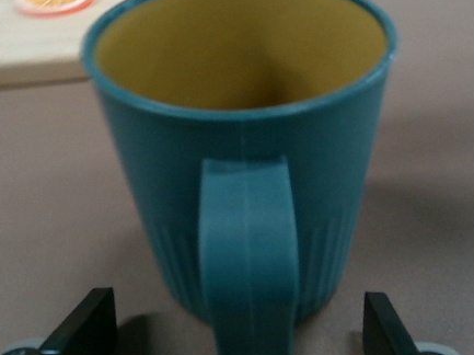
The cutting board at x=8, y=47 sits 9.1 in from the gripper's fingertips.
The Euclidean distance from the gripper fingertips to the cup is 3.5 in.
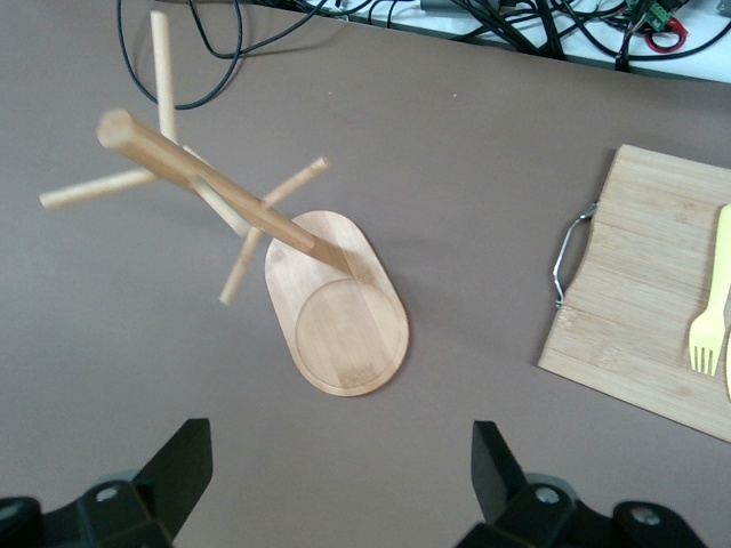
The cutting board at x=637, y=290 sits 14.5 in from the gripper's fingertips.
